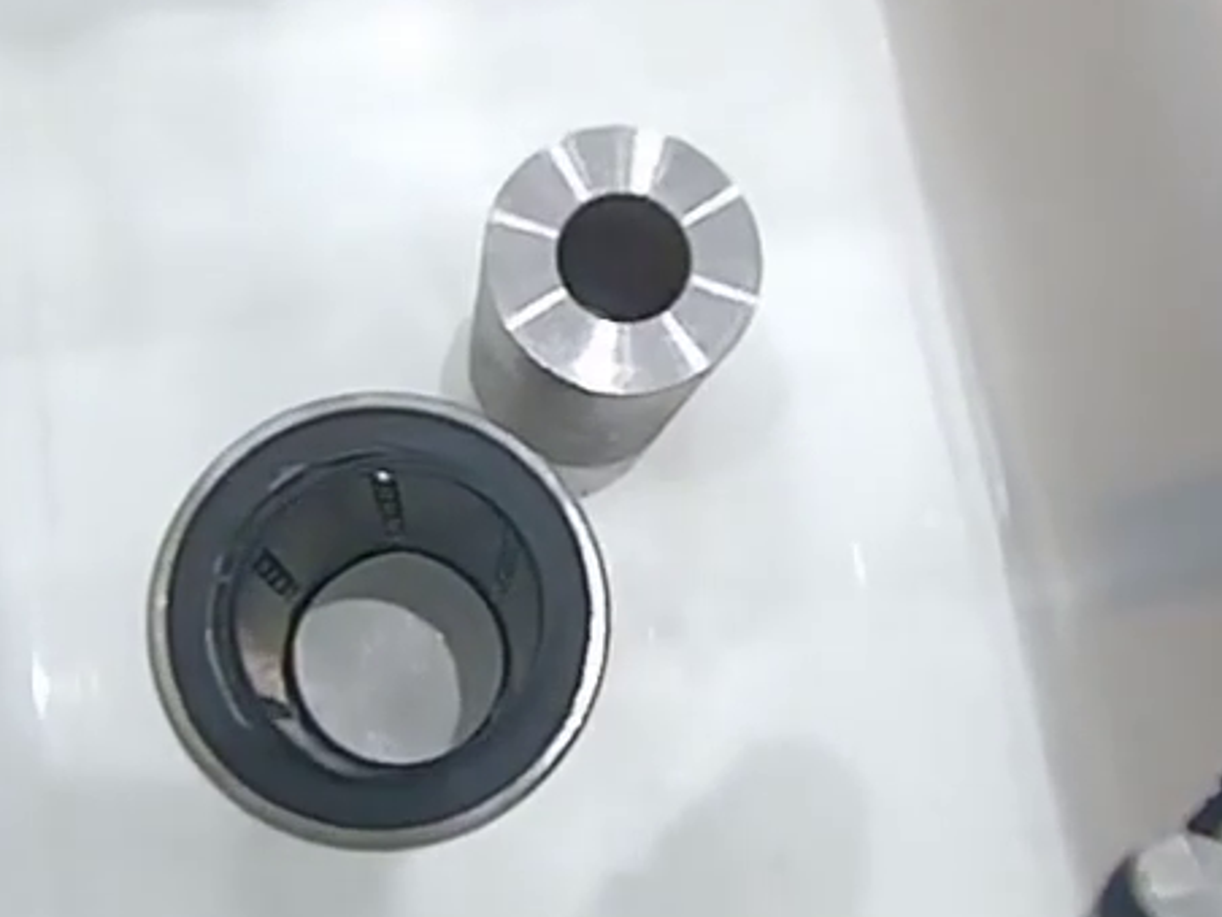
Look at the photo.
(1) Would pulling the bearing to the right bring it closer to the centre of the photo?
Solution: yes
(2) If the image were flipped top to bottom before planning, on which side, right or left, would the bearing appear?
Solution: left
